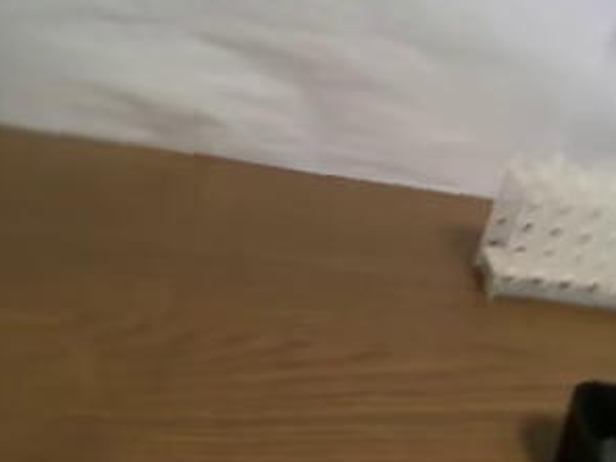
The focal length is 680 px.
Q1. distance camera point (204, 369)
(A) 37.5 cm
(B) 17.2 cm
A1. A

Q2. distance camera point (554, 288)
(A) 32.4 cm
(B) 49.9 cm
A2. B

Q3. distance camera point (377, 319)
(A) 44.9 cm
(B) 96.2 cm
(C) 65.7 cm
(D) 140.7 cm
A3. A

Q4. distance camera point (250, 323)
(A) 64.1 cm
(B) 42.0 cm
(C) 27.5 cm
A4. B

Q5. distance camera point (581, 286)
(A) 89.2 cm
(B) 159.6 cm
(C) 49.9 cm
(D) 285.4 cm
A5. C

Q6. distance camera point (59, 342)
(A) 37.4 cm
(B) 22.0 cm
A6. A

